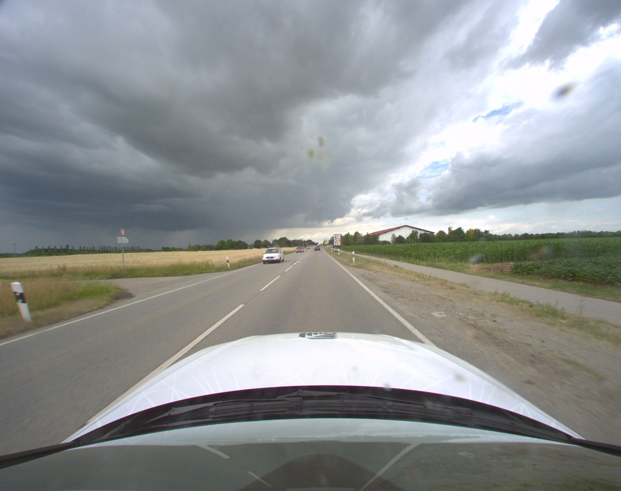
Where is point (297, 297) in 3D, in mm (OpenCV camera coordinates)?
(-501, 1563, 6880)

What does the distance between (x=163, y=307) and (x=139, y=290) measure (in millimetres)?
4817

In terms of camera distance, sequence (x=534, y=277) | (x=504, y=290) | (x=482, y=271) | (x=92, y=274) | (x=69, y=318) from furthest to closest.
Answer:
1. (x=92, y=274)
2. (x=482, y=271)
3. (x=534, y=277)
4. (x=504, y=290)
5. (x=69, y=318)

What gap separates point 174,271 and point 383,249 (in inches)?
1013

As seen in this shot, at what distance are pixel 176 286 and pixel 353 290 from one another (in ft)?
25.8

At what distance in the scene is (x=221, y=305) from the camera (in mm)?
6179

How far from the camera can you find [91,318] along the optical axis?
18.6 ft

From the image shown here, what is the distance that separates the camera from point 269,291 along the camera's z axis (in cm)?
784

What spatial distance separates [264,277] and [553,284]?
11481 millimetres

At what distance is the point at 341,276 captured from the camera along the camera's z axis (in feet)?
37.3

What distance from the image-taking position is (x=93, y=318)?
5.52m

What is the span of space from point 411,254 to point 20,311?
24.1m

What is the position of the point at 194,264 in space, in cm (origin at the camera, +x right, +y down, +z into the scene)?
(-891, 145, 1716)

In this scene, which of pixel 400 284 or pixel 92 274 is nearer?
pixel 400 284

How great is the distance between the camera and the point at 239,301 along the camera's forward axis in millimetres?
6406

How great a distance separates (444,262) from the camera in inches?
640

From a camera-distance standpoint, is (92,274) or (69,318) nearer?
(69,318)

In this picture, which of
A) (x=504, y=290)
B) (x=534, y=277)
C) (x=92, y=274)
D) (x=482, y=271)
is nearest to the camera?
(x=504, y=290)

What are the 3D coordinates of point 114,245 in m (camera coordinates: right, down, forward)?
(-13.05, 0.10, 15.18)

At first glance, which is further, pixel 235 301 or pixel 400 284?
pixel 400 284

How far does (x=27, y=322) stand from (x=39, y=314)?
60 centimetres

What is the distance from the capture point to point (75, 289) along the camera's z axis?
8256mm

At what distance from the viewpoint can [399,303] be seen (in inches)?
235
